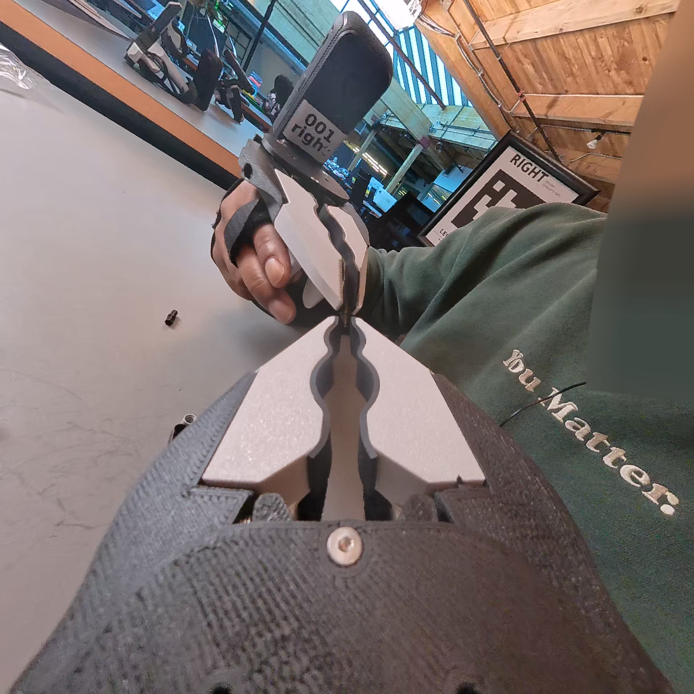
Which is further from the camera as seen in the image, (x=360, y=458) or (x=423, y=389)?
(x=360, y=458)

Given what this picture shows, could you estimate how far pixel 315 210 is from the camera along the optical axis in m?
0.173

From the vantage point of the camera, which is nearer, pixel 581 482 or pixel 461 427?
pixel 461 427

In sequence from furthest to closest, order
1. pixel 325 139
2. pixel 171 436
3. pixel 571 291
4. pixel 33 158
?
pixel 33 158 > pixel 571 291 > pixel 325 139 > pixel 171 436

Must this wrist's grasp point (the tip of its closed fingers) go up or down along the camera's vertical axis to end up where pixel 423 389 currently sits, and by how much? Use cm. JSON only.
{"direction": "down", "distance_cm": 2.7}

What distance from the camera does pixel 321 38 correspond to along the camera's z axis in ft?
14.838

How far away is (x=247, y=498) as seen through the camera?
6.1 centimetres

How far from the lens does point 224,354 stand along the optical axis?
245 millimetres

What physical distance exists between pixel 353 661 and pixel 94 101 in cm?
72.6

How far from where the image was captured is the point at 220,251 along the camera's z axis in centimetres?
21.3

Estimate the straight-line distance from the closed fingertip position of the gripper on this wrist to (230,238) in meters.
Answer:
0.092

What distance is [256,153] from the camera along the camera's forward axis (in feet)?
0.581

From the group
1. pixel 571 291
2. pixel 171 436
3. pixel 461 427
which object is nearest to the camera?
pixel 461 427

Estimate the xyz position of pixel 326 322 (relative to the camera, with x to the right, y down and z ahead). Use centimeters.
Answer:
(-0.9, -1.1, 12.5)

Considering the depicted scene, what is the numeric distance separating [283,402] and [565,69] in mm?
5407

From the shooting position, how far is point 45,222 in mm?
228

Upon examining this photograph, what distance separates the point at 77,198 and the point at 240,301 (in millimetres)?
170

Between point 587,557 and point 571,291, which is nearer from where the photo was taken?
point 587,557

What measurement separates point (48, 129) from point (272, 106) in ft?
7.816

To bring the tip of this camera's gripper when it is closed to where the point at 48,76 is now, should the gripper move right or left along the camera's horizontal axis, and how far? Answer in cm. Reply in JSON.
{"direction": "left", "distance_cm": 44.7}

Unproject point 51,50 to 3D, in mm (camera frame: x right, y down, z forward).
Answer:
(-420, -422, 414)

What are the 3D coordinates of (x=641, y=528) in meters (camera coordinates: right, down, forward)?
(0.161, 0.099, 0.159)

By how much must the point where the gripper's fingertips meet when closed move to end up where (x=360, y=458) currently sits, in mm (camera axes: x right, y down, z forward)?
(11, 109, 94)

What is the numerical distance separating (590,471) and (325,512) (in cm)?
17.2

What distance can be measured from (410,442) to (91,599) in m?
0.065

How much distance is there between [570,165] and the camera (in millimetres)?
4422

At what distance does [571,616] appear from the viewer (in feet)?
0.140
